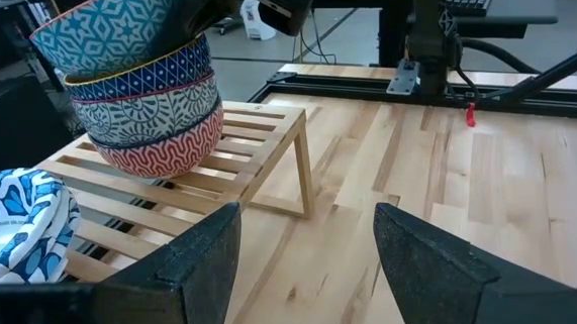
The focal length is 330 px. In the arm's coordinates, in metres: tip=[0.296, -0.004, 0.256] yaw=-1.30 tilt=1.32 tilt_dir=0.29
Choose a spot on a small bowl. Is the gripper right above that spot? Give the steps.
Small bowl: at (180, 67)
Spot straight below the gripper: below the picture
Offset right in the picture: about -0.081 m
Offset up in the picture: about 0.155 m
Picture right, in the arm's axes = (cos(yaw), sin(yaw)) = (cos(-1.30), sin(-1.30)) = (0.267, -0.964)
Picture up, in the arm's axes = (-sin(yaw), cos(yaw)) = (0.964, 0.267)
Move = offset right * picture right + offset up * picture up = -0.081 * (0.267, -0.964) + 0.155 * (0.964, 0.267) = (0.128, 0.119) m
Target = tip + move = (0.296, -0.004) + (0.128, 0.119) = (0.424, 0.115) m
Length of the move = sqrt(0.128^2 + 0.119^2) = 0.175 m
Lined up (within 0.02 m)? 0.175 >= 0.02, so no
